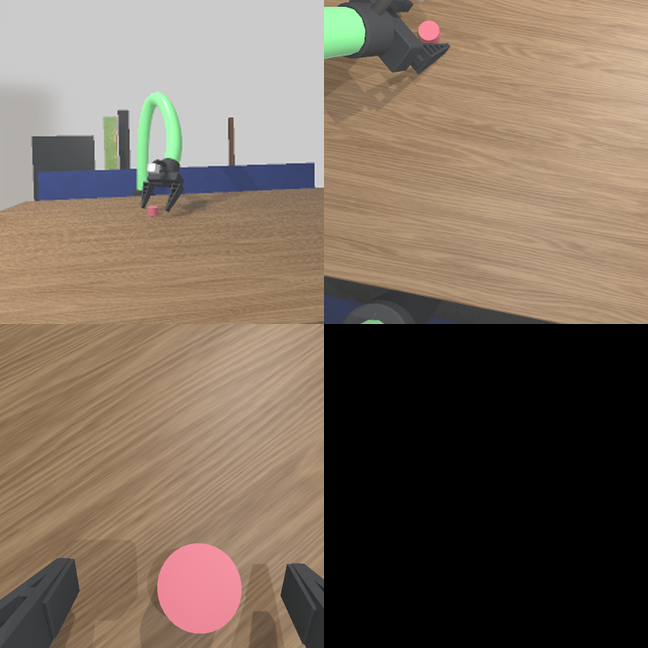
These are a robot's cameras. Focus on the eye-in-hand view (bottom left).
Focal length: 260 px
less depth (the cap near 199,588 vs the point at 19,486): The cap near 199,588
point-to-point distance the cap near 199,588–the point at 19,486: 0.095 m
depth of the point at 274,450: 0.123 m
depth to the point at 8,458: 0.129 m
the point at 79,428 camera range: 0.132 m
depth of the point at 173,440: 0.127 m
lens-to-point at 83,520 distance: 0.118 m
distance between the point at 69,497 and the point at 274,450: 0.101 m
